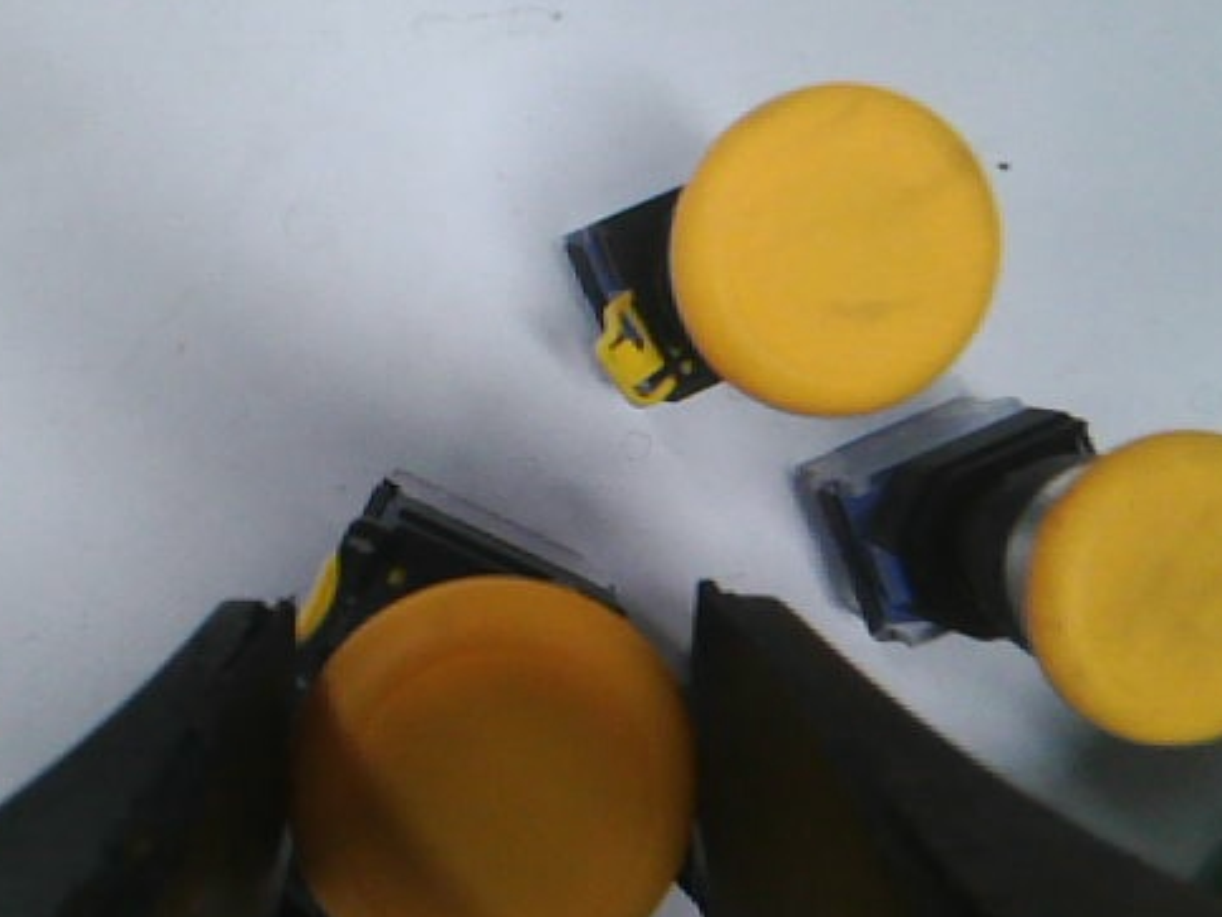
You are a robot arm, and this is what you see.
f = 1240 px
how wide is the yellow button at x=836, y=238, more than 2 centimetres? Yep.
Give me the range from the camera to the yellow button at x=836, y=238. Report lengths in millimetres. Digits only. 140
